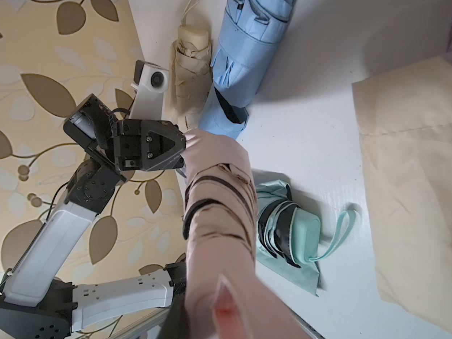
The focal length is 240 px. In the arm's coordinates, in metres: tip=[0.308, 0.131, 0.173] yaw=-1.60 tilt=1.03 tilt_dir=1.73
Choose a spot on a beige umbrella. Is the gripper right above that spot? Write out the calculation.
Beige umbrella: at (192, 68)
Going straight down, the gripper lands at: (399, 190)
Error right in the picture: about -0.304 m
Error up in the picture: about 0.001 m
Picture right, in the arm's axes = (cos(yaw), sin(yaw)) = (cos(-1.60), sin(-1.60)) = (-0.029, -1.000)
Picture up, in the arm's axes = (-sin(yaw), cos(yaw)) = (1.000, -0.029)
Move = error right * picture right + error up * picture up = -0.304 * (-0.029, -1.000) + 0.001 * (1.000, -0.029) = (0.010, 0.304) m
New position = tip + move = (0.308, 0.131) + (0.010, 0.304) = (0.318, 0.435) m
Length of the move = sqrt(0.010^2 + 0.304^2) = 0.304 m
Lined up (within 0.02 m)? 0.304 >= 0.02, so no
